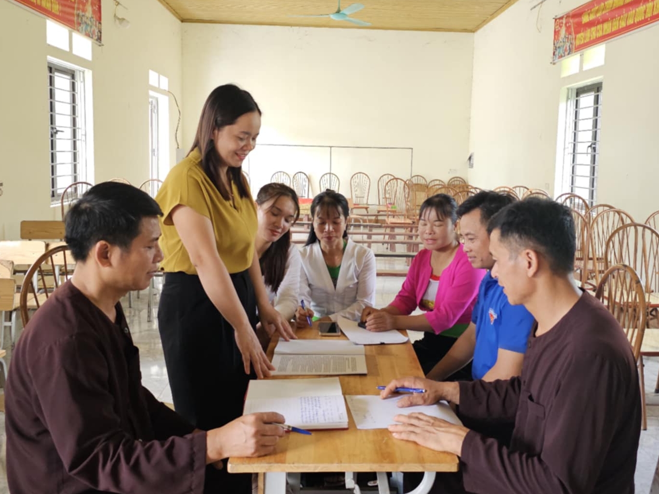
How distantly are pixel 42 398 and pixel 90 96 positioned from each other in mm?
5377

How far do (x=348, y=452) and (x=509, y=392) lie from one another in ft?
1.57

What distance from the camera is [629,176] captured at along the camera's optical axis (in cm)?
477

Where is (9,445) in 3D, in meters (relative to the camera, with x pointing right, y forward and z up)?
(-0.56, 1.08, -0.35)

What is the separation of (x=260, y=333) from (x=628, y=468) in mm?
1331

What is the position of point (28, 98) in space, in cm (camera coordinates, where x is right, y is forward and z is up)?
(-224, 462, 111)

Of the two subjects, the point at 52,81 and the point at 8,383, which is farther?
the point at 52,81

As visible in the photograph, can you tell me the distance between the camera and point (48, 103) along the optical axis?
16.2ft

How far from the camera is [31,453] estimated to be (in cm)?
106

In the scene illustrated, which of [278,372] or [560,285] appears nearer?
[560,285]

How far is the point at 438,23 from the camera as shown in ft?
29.0

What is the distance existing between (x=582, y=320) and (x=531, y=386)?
0.59ft

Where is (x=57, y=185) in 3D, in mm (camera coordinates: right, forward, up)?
(-2396, 5459, 547)

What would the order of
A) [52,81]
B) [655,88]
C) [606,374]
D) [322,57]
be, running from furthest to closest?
[322,57] → [52,81] → [655,88] → [606,374]

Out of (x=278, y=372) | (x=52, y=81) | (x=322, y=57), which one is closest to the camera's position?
(x=278, y=372)

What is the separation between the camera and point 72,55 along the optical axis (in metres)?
5.41

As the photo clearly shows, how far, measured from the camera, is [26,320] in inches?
62.5

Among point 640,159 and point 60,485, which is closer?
point 60,485

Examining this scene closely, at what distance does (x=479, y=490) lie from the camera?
113 centimetres

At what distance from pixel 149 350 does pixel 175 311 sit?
2130 millimetres

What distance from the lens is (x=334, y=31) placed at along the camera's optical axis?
9.13 metres

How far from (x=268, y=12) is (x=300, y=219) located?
121 inches

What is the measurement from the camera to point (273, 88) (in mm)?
9162
